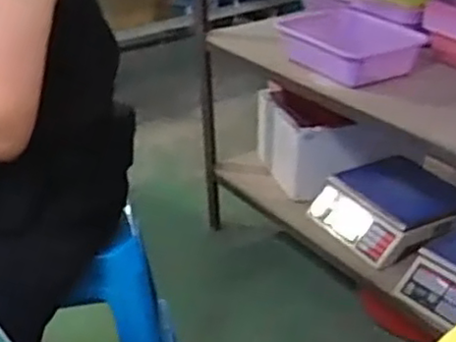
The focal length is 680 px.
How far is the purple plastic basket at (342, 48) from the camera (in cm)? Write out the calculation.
Endpoints: (277, 22), (412, 68)
Actual span ≈ 28.7 cm
Span in the image = √((412 - 277)² + (68 - 22)²) = 143 px
Depth = focal length × actual span / span in the image = 680 × 28.7 / 143 = 136.5 cm
